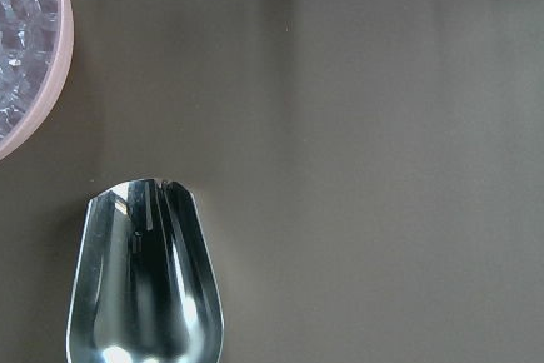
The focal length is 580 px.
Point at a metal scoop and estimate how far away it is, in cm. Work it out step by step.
Position in the image: (145, 312)
Edge pixels: (71, 295), (221, 314)
Span in the image = sqrt((221 - 71)^2 + (314 - 295)^2) = 151 px
Actual span: about 9.5 cm
Distance from the camera = focal length * actual span / span in the image = 580 * 9.5 / 151 = 36.5 cm
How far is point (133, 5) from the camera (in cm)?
41.4
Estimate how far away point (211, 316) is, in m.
0.360
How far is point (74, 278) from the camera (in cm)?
36.6
